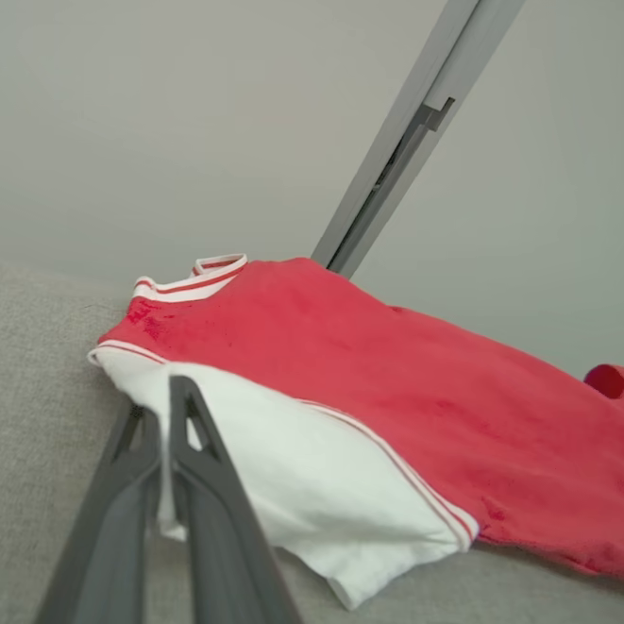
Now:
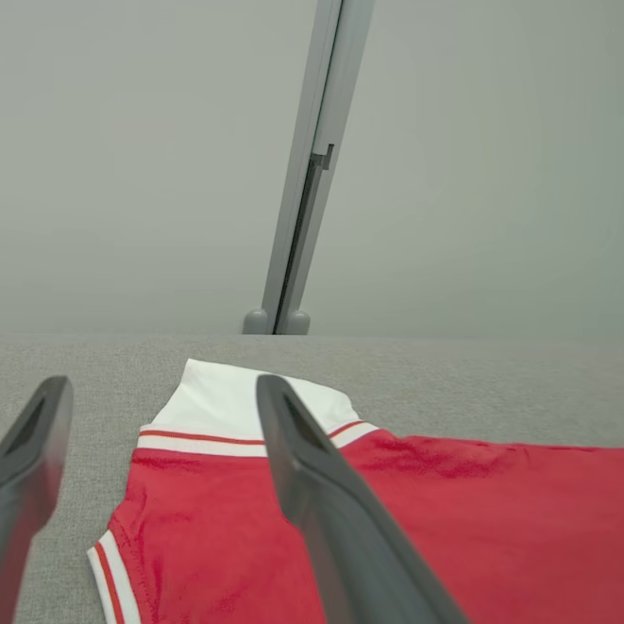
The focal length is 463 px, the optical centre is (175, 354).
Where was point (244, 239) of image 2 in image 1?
[302, 194]
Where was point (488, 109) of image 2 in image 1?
out of view
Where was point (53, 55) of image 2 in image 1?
out of view
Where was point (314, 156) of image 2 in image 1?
[424, 109]
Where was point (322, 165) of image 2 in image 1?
[428, 124]
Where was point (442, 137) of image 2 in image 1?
[580, 129]
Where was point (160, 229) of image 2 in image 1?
[200, 153]
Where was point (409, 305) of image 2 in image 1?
[460, 322]
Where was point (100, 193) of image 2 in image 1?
[135, 81]
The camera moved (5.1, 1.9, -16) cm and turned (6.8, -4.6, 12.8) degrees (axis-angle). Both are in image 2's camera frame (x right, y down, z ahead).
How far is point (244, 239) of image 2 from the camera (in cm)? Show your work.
In image 1: (302, 194)
Lens distortion: small
With the camera's turn undone = (302, 194) rotated by (-6.8, 4.6, -12.8) degrees = (305, 223)
Parallax in x = 305 − 244 = 61 px
Pixels from centre = 305 − 175 = 130 px
Depth = (focal length × move right − pixels from centre × move ahead) / parallax = (463 × 5.1 − 130 × (-16)) / 61 = (2361.3 − (-2080)) / 61 = 4441.3 / 61 = 72.8 cm
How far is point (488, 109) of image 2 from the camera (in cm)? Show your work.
In image 1: out of view, so can't triangulate
Estimated depth ≈ 63.9 cm
